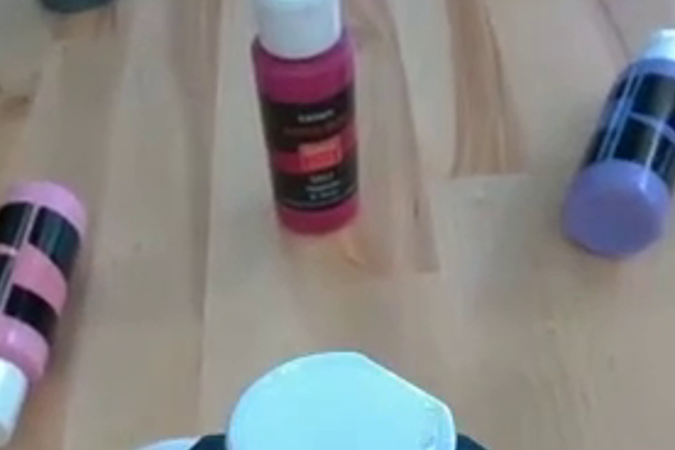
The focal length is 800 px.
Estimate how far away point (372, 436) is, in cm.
9.3
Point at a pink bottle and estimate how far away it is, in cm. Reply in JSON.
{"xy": [15, 297], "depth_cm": 26.8}
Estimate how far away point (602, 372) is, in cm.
26.0
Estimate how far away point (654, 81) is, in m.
0.292
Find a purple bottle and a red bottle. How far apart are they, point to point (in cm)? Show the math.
Purple bottle: pixel (624, 187), depth: about 26.5 cm
Red bottle: pixel (304, 52), depth: about 24.9 cm
Gap in the image plane: about 11.4 cm
Depth gap = 26.5 - 24.9 = 1.6 cm
Straight-line distance = sqrt(gap in the image plane^2 + depth gap^2) = sqrt(11.4^2 + 1.6^2) = 11.5 cm
